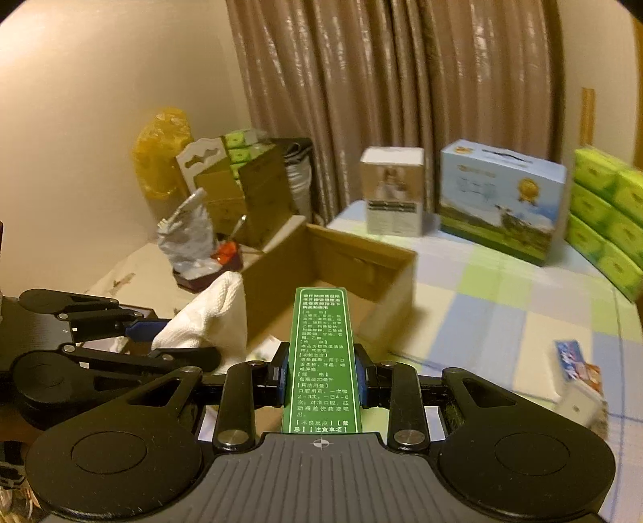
the slim green medicine carton at (322, 354) z-depth (inches)	4.7
the surface at (250, 26) z-depth (inches)	53.8
the surface at (315, 228) z-depth (inches)	20.7
the surface at (462, 51) z-depth (inches)	38.2
